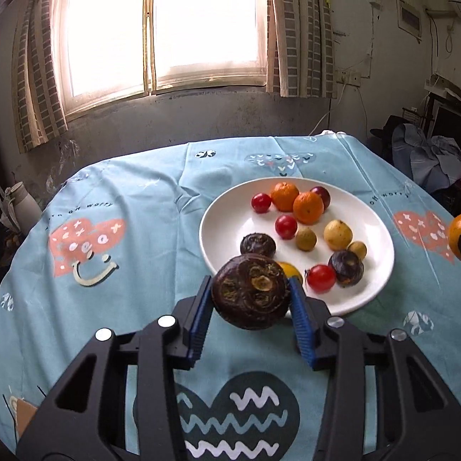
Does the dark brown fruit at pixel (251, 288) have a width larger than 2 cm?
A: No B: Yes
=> B
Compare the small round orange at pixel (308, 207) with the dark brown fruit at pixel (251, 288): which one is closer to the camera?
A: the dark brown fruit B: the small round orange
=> A
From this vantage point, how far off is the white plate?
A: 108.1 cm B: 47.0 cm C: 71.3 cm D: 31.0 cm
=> D
